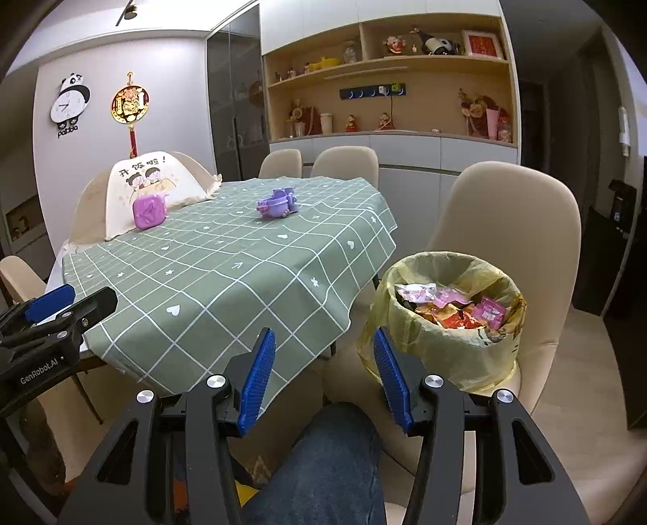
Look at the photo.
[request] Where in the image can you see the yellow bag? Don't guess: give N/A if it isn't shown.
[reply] (445,339)
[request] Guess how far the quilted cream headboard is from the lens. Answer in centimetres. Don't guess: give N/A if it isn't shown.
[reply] N/A
